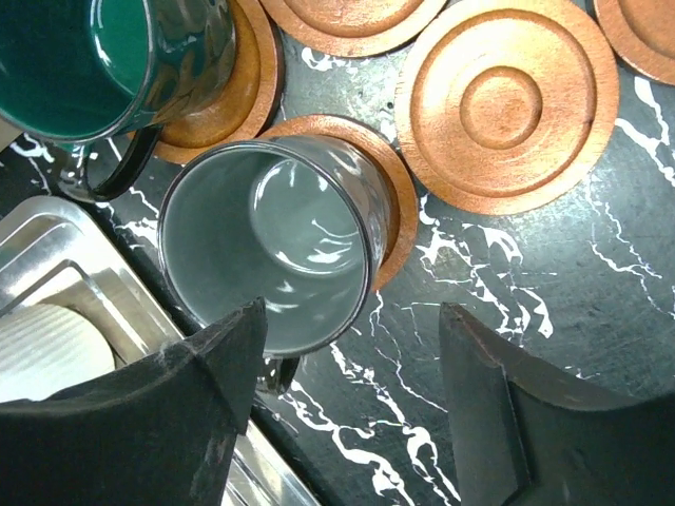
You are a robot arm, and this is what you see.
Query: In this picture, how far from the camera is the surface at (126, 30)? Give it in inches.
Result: 9.8 inches.
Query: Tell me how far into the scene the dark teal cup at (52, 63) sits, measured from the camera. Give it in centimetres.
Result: 22.1 centimetres.
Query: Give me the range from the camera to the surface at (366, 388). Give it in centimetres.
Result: 30.7 centimetres.
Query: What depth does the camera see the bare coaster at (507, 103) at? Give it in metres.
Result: 0.227 metres.
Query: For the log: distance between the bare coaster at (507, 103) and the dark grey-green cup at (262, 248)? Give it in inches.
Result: 6.1 inches.
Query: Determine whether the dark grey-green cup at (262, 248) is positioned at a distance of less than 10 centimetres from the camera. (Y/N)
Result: N.
